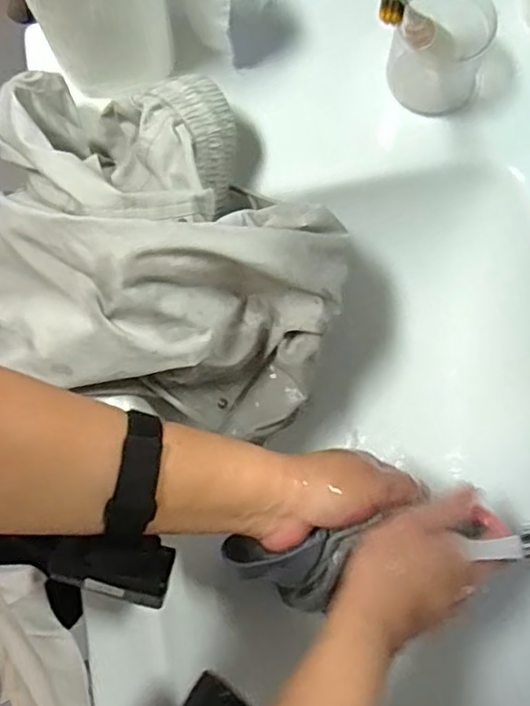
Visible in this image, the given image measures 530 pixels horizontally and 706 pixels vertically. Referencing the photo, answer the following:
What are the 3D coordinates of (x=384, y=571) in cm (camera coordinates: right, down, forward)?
(7.2, 13.1, 37.9)

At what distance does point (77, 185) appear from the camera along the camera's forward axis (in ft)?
1.276

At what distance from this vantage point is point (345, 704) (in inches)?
13.00

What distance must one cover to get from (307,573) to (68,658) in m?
0.163

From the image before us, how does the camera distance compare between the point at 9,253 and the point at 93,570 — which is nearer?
the point at 93,570

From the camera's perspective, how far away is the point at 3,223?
43.9cm

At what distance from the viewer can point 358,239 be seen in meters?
0.547

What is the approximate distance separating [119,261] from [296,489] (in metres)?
0.180

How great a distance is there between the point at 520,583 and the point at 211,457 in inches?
12.53

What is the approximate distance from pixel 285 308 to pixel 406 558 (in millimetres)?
198

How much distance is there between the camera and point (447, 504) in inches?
16.52

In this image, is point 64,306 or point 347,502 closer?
point 347,502

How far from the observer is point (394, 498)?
0.413m

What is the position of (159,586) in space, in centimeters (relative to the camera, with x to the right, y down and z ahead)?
(-6.2, 13.8, 37.5)

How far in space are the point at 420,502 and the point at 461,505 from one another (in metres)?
0.028

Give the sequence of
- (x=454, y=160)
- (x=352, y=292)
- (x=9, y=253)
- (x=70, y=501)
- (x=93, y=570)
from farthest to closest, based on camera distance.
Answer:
(x=352, y=292), (x=454, y=160), (x=9, y=253), (x=93, y=570), (x=70, y=501)

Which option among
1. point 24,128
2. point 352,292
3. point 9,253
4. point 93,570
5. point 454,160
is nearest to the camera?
point 93,570

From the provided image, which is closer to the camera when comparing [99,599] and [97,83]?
[99,599]

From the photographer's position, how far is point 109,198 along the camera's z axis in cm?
38.6

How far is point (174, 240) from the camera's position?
15.49 inches

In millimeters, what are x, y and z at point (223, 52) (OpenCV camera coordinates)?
(-34, -251, 523)

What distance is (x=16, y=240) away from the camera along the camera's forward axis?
0.443 metres

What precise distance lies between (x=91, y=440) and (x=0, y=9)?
164.6 centimetres
